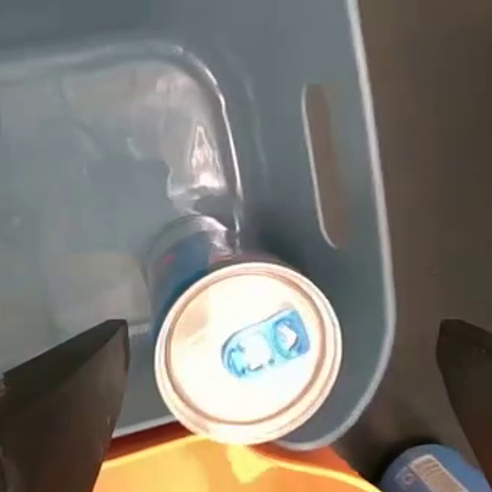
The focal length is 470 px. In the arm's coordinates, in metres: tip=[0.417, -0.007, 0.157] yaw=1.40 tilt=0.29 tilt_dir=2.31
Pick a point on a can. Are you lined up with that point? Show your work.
Can: pixel (246, 325)
Spot straight below the gripper: (260, 318)
Gap right in the picture ≈ -0.004 m
Gap up in the picture ≈ -0.002 m
Picture right, in the arm's axes = (cos(yaw), sin(yaw)) = (cos(1.40), sin(1.40)) = (0.170, 0.985)
Picture up, in the arm's axes = (-sin(yaw), cos(yaw)) = (-0.985, 0.170)
Move = gap right · picture right + gap up · picture up = -0.004 · (0.170, 0.985) + (-0.002) · (-0.985, 0.170) = (0.001, -0.004) m
Goal = tip + move = (0.417, -0.007) + (0.001, -0.004) = (0.418, -0.011) m
Distance to move = √(0.001² + (-0.004)²) = 0.004 m
Lined up (within 0.02 m)? 0.004 < 0.02, so yes
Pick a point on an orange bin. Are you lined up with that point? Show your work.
Orange bin: pixel (176, 475)
Spot straight below the gripper: (260, 318)
Gap right in the picture ≈ -0.018 m
Gap up in the picture ≈ -0.128 m
Picture right, in the arm's axes = (cos(yaw), sin(yaw)) = (cos(1.40), sin(1.40)) = (0.170, 0.985)
Picture up, in the arm's axes = (-sin(yaw), cos(yaw)) = (-0.985, 0.170)
Move = gap right · picture right + gap up · picture up = -0.018 · (0.170, 0.985) + (-0.128) · (-0.985, 0.170) = (0.123, -0.039) m
Goal = tip + move = (0.417, -0.007) + (0.123, -0.039) = (0.540, -0.046) m
Distance to move = √(0.123² + (-0.039)²) = 0.129 m
Lined up (within 0.02 m)? 0.129 ≥ 0.02, so no
